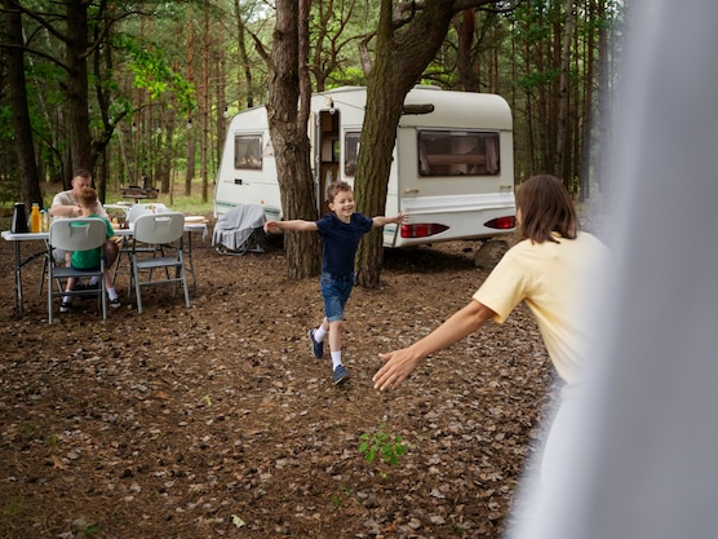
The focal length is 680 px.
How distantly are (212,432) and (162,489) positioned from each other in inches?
35.1

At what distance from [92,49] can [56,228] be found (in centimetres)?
745

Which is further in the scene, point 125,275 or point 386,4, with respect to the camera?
point 125,275

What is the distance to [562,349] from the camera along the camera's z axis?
2131 mm

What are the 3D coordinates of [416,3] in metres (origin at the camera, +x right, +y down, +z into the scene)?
(0.75, -3.48, 8.85)

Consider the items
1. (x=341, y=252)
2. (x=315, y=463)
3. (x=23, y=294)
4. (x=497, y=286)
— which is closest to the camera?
(x=497, y=286)

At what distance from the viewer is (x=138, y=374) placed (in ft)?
19.3

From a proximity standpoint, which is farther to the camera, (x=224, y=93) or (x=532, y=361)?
(x=224, y=93)

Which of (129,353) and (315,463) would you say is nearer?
(315,463)

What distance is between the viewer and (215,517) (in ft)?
12.1

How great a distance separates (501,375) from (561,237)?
408cm

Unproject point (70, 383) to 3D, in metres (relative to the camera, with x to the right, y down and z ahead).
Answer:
(-2.35, 0.92, 5.53)

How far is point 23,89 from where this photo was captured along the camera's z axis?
50.5 feet

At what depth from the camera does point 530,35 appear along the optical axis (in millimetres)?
16663

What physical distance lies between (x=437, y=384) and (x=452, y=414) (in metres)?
0.64

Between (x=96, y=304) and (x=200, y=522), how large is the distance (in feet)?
17.5

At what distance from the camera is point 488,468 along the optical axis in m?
4.30

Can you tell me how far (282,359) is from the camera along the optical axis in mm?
6410

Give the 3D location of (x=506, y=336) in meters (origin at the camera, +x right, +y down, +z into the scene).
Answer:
(1.64, 0.74, 7.50)

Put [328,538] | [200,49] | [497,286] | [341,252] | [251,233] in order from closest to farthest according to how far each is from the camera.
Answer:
[497,286] → [328,538] → [341,252] → [251,233] → [200,49]

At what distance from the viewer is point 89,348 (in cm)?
652

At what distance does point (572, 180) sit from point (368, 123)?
18879 mm

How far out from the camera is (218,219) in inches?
565
